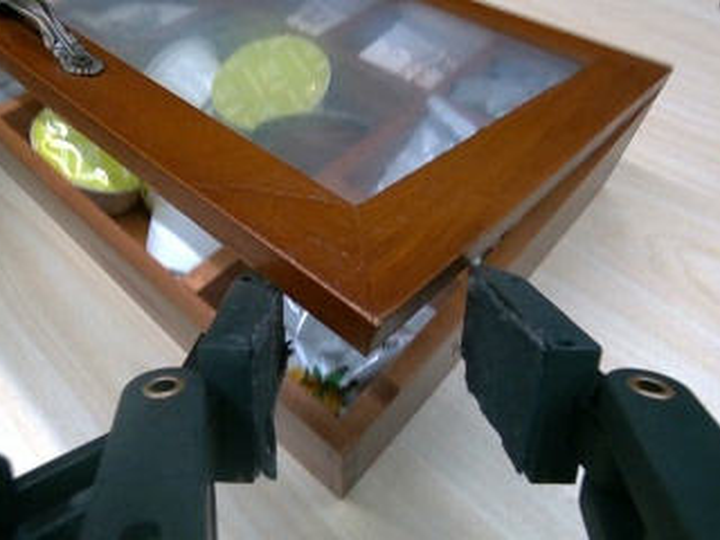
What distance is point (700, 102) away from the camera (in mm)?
290

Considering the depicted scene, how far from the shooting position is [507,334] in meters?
0.080

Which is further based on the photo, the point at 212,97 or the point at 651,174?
the point at 651,174

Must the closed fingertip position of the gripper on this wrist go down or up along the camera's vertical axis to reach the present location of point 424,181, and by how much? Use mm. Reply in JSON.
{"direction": "up", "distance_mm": 26}

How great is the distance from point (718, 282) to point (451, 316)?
6.18 inches

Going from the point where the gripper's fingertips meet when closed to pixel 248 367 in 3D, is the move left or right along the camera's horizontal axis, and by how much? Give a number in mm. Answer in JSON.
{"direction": "left", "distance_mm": 18}

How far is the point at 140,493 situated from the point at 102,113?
0.094 meters

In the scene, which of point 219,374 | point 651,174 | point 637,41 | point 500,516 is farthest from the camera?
point 637,41

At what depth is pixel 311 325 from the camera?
0.479 feet

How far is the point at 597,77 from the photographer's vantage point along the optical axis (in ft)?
0.622

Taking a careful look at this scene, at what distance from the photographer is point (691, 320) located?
0.201 meters

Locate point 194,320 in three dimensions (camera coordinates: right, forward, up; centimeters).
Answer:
(-4.3, 12.5, -1.3)

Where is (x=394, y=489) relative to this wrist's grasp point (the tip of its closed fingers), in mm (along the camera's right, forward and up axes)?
(9, 45, -64)

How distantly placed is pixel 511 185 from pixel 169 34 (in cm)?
18.6

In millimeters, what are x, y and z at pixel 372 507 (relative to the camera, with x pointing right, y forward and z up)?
(4, 154, -75)

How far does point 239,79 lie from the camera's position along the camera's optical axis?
21.2 cm

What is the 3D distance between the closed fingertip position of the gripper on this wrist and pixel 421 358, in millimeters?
20

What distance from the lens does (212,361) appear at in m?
0.068

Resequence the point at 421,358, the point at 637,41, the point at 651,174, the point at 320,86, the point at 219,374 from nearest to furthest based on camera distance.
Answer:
the point at 219,374, the point at 421,358, the point at 320,86, the point at 651,174, the point at 637,41

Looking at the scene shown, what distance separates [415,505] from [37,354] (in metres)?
0.150

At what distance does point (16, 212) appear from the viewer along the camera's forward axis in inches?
8.76

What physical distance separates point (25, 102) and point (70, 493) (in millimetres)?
195

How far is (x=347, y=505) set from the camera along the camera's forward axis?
0.506ft

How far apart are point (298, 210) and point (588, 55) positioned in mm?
174

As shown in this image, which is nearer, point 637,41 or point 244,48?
point 244,48

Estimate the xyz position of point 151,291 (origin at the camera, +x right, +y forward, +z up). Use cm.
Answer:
(-6.5, 14.9, -0.7)

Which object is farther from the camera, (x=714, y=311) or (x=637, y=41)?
(x=637, y=41)
